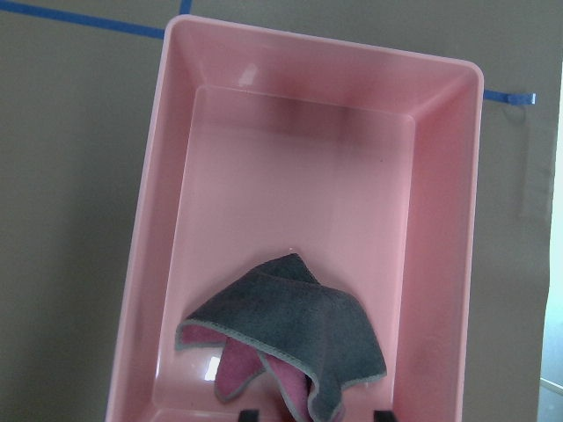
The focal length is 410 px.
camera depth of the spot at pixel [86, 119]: 386 millimetres
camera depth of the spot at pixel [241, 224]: 388 millimetres
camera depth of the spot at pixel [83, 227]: 377 millimetres
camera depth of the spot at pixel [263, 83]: 384 millimetres
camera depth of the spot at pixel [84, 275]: 374 millimetres
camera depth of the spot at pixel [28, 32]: 389 millimetres
